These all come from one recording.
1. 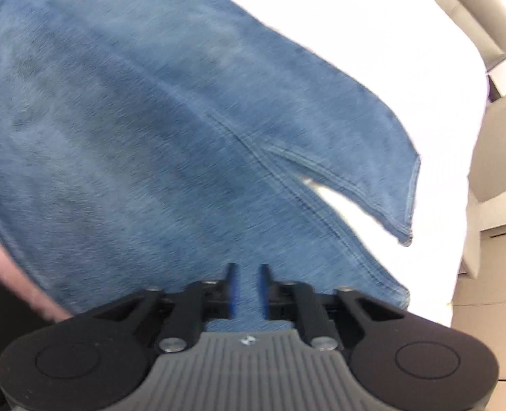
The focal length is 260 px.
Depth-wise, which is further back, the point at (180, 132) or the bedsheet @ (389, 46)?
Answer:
That would be the bedsheet @ (389, 46).
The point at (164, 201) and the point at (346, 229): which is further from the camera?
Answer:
Farther: the point at (346, 229)
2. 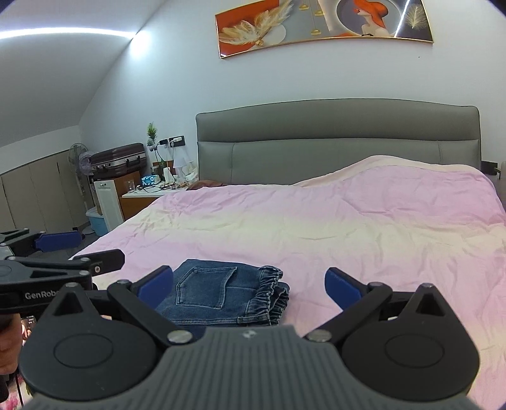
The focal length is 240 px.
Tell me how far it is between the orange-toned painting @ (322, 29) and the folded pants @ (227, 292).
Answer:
Approximately 150.1 cm.
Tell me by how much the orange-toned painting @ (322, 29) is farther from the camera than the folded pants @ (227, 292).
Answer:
About 60.1 cm further away.
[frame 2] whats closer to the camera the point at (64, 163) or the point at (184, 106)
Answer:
That's the point at (184, 106).
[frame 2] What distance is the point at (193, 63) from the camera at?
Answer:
That's 151.9 cm.
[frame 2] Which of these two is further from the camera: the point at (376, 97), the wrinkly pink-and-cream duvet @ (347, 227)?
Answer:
The point at (376, 97) is further away.
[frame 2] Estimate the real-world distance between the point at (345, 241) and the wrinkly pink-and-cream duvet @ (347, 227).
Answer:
That's roughly 9.0 cm.
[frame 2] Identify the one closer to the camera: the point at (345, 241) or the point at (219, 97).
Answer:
It looks like the point at (345, 241) is nearer.
